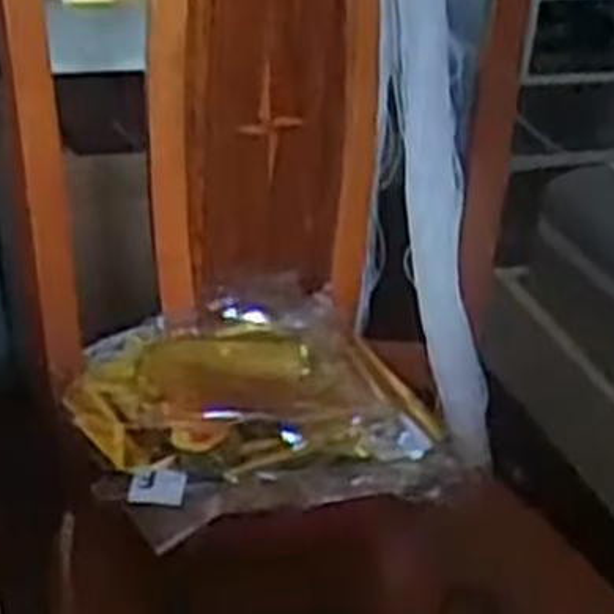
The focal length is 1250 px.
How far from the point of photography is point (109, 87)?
1.774 m

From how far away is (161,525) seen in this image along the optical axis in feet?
2.774

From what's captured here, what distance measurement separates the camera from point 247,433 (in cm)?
88.7

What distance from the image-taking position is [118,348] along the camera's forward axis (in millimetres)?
995

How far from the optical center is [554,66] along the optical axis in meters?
2.370

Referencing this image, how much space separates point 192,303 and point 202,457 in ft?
0.730

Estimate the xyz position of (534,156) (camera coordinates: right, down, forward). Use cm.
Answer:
(42.2, -27.6, 237.8)

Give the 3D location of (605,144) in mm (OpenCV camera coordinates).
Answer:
(581, -314, 2505)

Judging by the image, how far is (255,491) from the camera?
0.847 metres

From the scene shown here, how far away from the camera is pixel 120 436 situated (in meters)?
0.897

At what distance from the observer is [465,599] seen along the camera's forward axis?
2.932 feet

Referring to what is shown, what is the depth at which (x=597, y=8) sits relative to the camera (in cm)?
242.5

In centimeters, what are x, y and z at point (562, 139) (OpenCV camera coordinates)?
(48.3, -31.4, 242.6)

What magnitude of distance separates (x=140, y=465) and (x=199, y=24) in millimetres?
360
